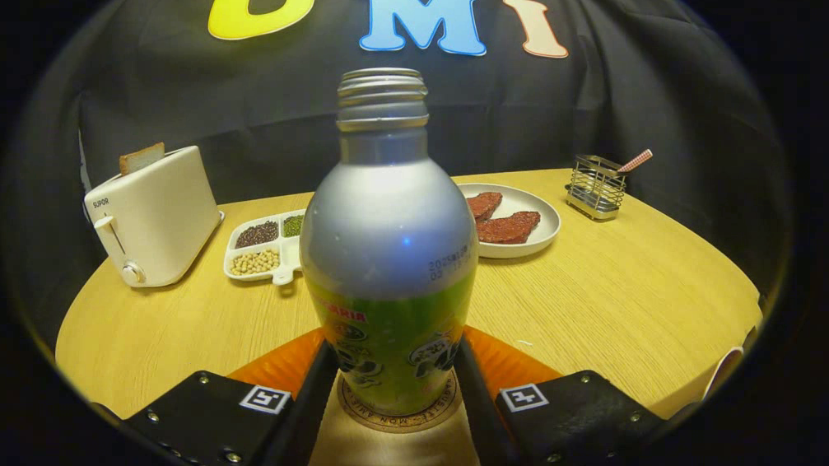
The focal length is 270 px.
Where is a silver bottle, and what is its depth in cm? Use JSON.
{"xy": [390, 227], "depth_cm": 7.3}
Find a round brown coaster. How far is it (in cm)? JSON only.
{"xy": [419, 421], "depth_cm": 12.4}
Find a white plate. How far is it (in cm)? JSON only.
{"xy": [518, 201], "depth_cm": 40.1}
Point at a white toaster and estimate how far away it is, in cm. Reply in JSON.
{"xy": [170, 201], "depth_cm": 24.8}
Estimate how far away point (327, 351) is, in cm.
11.4
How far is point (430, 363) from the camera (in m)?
0.10
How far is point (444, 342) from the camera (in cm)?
9.6
